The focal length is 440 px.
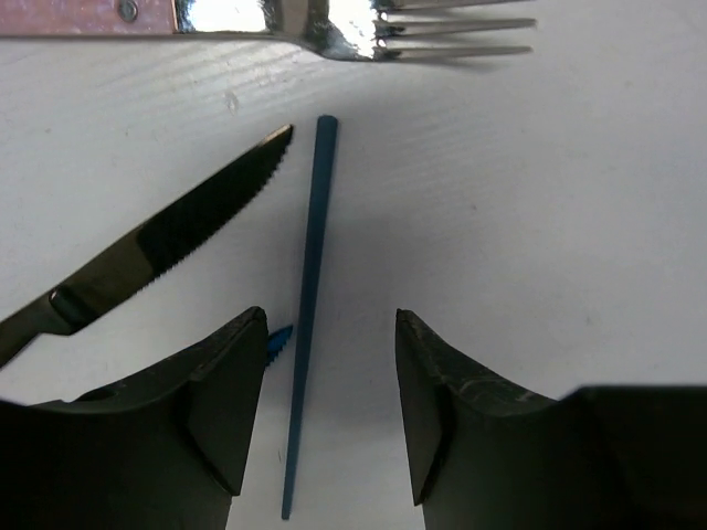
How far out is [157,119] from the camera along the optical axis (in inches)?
5.57

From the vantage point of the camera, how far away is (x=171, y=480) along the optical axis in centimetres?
7.1

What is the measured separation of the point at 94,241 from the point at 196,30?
0.082 meters

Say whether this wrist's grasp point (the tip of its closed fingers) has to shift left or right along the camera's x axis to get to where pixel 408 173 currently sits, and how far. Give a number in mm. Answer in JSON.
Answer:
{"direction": "right", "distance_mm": 27}

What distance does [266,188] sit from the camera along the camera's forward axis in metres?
0.151

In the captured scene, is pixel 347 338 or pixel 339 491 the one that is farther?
pixel 339 491

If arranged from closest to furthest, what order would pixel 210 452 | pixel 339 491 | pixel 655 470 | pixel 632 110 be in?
pixel 655 470, pixel 210 452, pixel 632 110, pixel 339 491

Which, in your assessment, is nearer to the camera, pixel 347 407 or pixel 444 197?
pixel 444 197

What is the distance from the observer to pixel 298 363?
7.05 inches

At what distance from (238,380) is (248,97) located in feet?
0.291

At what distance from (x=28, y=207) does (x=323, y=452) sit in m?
0.154

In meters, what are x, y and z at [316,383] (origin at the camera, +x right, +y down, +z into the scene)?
(-0.012, 0.048, 0.183)

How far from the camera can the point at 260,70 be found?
0.448 feet

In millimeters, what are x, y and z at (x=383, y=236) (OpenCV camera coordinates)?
(14, -12, 159)

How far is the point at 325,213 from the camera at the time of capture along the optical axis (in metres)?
0.155

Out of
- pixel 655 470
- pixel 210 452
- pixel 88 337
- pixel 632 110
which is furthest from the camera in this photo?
pixel 88 337

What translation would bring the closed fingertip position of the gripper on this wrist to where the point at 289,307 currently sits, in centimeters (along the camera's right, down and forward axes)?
(-1.6, -0.2, 2.0)

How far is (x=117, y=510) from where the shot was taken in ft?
0.199

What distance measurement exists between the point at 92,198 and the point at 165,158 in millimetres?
31

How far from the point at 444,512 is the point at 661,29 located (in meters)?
0.155

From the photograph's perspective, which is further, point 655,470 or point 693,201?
point 693,201

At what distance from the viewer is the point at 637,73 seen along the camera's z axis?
0.457 feet

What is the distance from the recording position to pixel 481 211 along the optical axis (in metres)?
0.156

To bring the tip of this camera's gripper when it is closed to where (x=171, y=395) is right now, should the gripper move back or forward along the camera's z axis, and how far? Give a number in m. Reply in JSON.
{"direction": "back", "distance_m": 0.076}

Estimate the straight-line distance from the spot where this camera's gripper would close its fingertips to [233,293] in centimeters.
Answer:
4.2

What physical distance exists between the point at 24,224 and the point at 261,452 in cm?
13.3

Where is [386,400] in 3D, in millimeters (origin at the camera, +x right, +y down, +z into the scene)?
(18, 57, 187)
